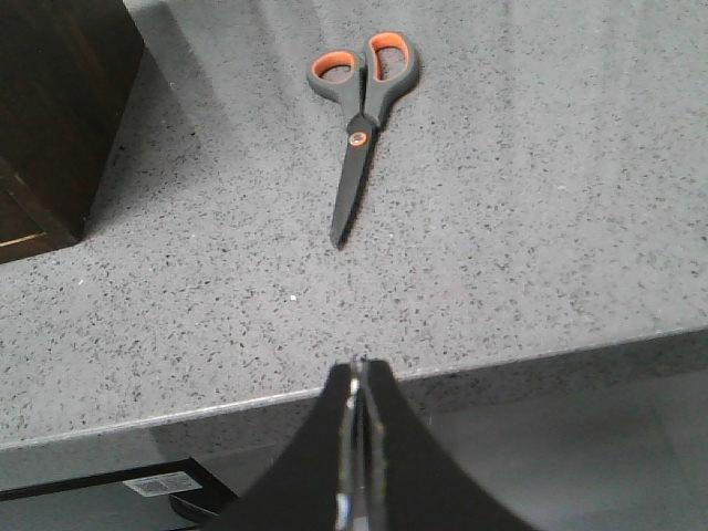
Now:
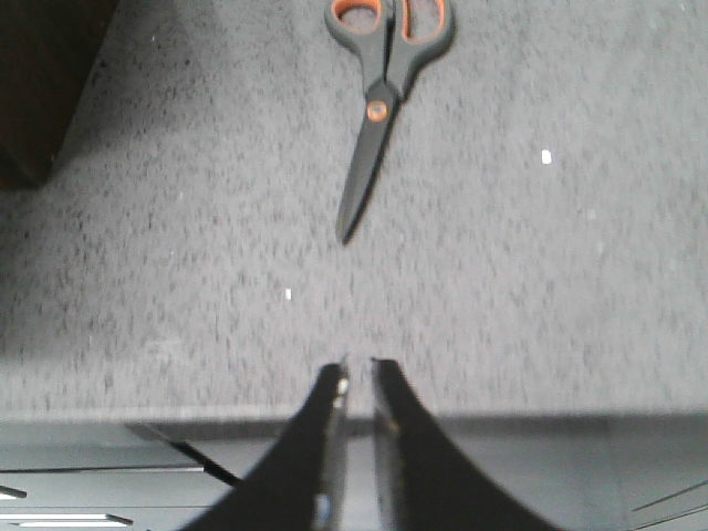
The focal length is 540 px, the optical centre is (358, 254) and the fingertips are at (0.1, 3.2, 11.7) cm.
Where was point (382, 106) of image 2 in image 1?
[362, 135]
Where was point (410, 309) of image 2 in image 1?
[405, 290]
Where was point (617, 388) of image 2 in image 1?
[606, 320]
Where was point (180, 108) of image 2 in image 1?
[189, 170]
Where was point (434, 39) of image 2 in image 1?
[401, 76]
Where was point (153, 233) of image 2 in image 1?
[170, 269]
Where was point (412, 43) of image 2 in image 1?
[383, 83]
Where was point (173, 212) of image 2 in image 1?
[187, 250]
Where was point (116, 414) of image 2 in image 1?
[145, 419]
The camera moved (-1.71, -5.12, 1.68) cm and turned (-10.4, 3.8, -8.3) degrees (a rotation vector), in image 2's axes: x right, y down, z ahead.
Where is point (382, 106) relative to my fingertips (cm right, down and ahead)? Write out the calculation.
Match in image 1: (362, 135)
Lens distortion: small
Without the rotation = (362, 135) rotated by (10.4, -3.8, 8.3) degrees = (351, 26)
Disparity in y = 26 - 106 = -80 px
Pixels from centre = 26 - 254 = -228 px
Depth = (focal length × move down - pixels from centre × move ahead) / disparity = (540 × (-5.12) - (-228) × 1.68) / (-80) = (-2764.8 - (-383.04)) / (-80) = -2381.76 / (-80) = 29.8 cm
Right of the camera = (x - centre x) × depth / focal length = (382 - 358) × 29.8 / 540 = 1.3 cm
Down from the camera = (y - centre y) × depth / focal length = (106 - 254) × 29.8 / 540 = -8.2 cm
Offset = (right, down, depth) - fingertips = (1.3, -8.2, 29.8) - (0.1, 3.2, 11.7) = (1.2, -11.4, 18.1) cm
Would the fingertips close on that exact spot? no
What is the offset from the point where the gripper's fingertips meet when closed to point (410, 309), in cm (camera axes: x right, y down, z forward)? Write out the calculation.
Match in image 1: (405, 290)
Lens distortion: small
Without the rotation = (405, 290) rotated by (10.4, -3.8, 8.3) degrees = (371, 196)
Disparity in y = 196 - 309 = -113 px
Pixels from centre = 196 - 254 = -58 px
Depth = (focal length × move down - pixels from centre × move ahead) / disparity = (540 × (-5.12) - (-58) × 1.68) / (-113) = (-2764.8 - (-97.44)) / (-113) = -2667.36 / (-113) = 23.6 cm
Right of the camera = (x - centre x) × depth / focal length = (410 - 358) × 23.6 / 540 = 2.3 cm
Down from the camera = (y - centre y) × depth / focal length = (309 - 254) × 23.6 / 540 = 2.4 cm
Offset = (right, down, depth) - fingertips = (2.3, 2.4, 23.6) - (0.1, 3.2, 11.7) = (2.2, -0.8, 11.9) cm
Would the fingertips close on that exact spot? no
